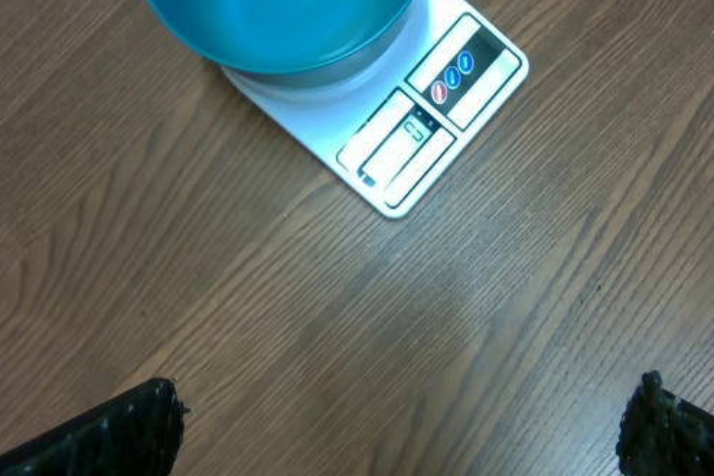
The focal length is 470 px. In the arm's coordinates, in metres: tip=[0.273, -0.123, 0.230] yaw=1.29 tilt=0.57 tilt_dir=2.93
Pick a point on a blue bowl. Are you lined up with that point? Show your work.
Blue bowl: pixel (274, 28)
Spot straight below the gripper: (421, 328)
Offset right in the image ≈ -0.101 m
Offset up in the image ≈ 0.202 m
Image right, in the arm's axes = (cos(yaw), sin(yaw)) = (cos(1.29), sin(1.29)) = (0.277, 0.961)
Image up, in the arm's axes = (-sin(yaw), cos(yaw)) = (-0.961, 0.277)
Move = offset right × image right + offset up × image up = -0.101 × (0.277, 0.961) + 0.202 × (-0.961, 0.277) = (-0.222, -0.041) m
New position = tip + move = (0.273, -0.123) + (-0.222, -0.041) = (0.051, -0.164) m
Length of the move = √((-0.222)² + (-0.041)²) = 0.226 m
Lined up (within 0.02 m)? 0.226 ≥ 0.02, so no
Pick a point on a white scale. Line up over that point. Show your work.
White scale: pixel (387, 124)
Spot straight below the gripper: (421, 328)
Offset right in the image ≈ -0.025 m
Offset up in the image ≈ 0.140 m
Image right, in the arm's axes = (cos(yaw), sin(yaw)) = (cos(1.29), sin(1.29)) = (0.277, 0.961)
Image up, in the arm's axes = (-sin(yaw), cos(yaw)) = (-0.961, 0.277)
Move = offset right × image right + offset up × image up = -0.025 × (0.277, 0.961) + 0.140 × (-0.961, 0.277) = (-0.141, 0.015) m
New position = tip + move = (0.273, -0.123) + (-0.141, 0.015) = (0.132, -0.108) m
Length of the move = √((-0.141)² + 0.015²) = 0.142 m
Lined up before moving (within 0.02 m)? 0.142 ≥ 0.02, so no
